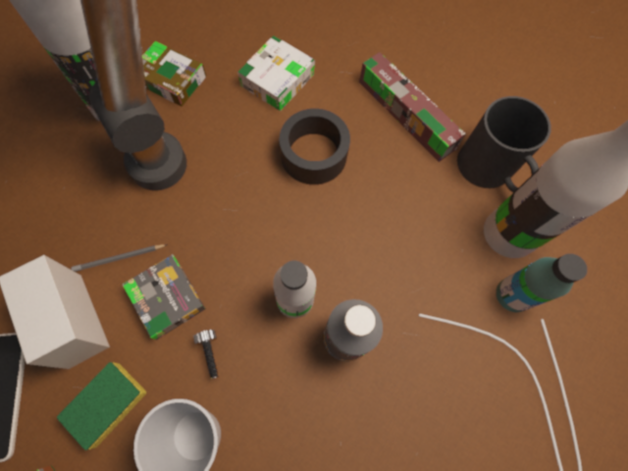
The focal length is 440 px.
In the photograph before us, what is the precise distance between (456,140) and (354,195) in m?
0.17

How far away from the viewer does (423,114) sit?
25.83 inches

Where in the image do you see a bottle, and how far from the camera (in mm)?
(541, 282), 512 mm

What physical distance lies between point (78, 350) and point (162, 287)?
4.83 inches

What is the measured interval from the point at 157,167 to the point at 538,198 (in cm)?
49.5

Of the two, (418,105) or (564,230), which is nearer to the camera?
(564,230)

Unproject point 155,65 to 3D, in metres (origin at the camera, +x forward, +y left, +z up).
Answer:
(0.695, 0.257, 0.275)

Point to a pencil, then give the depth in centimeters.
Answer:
[116, 257], 60.5 centimeters

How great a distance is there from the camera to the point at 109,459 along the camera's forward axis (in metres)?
0.52

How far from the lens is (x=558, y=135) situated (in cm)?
70.5

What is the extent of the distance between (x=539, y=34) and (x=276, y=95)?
0.47m

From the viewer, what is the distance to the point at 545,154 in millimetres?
693

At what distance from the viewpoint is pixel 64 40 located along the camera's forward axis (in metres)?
0.52

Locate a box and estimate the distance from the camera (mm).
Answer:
(410, 107), 660 mm

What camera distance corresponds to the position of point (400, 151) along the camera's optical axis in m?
0.69

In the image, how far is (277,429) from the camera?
54.4cm

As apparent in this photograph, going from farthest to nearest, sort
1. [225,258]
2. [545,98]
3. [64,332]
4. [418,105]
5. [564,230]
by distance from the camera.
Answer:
[545,98] > [418,105] > [225,258] > [564,230] > [64,332]

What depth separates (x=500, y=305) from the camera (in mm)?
608

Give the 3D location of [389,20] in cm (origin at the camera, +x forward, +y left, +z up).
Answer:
(77.8, -13.1, 37.9)

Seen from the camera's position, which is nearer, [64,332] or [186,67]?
[64,332]
